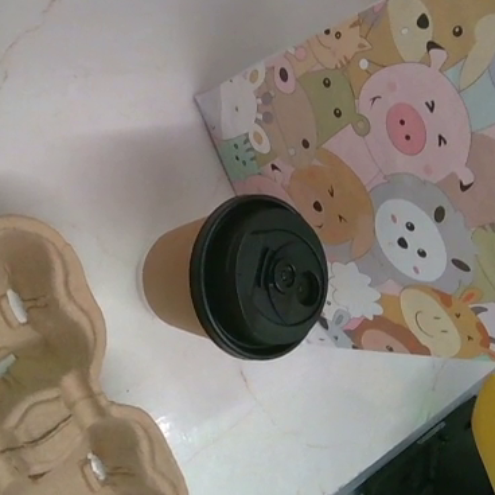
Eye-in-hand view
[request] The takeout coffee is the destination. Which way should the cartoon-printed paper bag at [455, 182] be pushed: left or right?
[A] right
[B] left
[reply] [B] left
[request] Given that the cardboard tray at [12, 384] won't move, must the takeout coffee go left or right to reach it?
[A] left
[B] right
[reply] [A] left
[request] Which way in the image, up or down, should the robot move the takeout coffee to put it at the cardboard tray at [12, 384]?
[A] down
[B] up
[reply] [A] down
